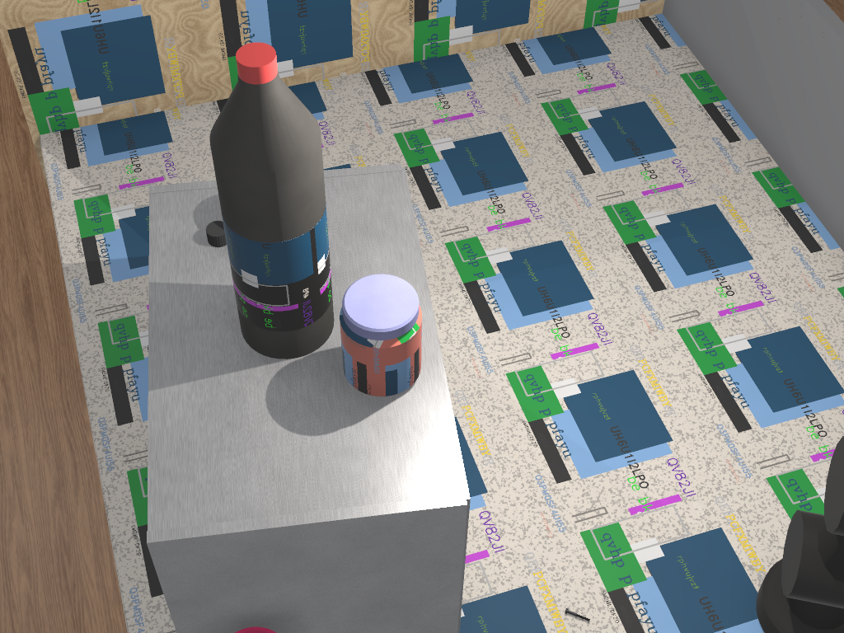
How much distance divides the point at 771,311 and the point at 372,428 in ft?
2.16

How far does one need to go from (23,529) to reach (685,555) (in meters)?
1.50

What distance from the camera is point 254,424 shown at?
1.04 metres

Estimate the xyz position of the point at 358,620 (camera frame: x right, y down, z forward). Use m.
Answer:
(-0.060, 0.289, 1.124)

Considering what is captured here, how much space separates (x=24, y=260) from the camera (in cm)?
276.1

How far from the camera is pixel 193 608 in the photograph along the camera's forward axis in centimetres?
106.0

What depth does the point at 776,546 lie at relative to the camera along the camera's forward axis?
4.140ft

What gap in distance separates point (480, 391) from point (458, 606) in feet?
1.06

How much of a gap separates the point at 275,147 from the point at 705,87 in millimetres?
1027

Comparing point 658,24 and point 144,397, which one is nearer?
point 144,397

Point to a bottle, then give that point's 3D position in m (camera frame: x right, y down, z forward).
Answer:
[274,210], at (-0.118, -0.084, 0.942)

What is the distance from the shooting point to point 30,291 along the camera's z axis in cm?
270.1

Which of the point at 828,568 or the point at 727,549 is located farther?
the point at 727,549

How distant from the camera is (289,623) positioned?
110.9cm

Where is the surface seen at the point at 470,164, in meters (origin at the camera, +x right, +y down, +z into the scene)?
(0.067, -0.212, 1.643)

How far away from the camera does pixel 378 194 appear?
48.43 inches

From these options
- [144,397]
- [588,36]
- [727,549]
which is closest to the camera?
[727,549]

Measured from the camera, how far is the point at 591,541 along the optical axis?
1.26 m

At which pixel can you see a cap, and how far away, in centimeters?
[216,234], 116.8 centimeters
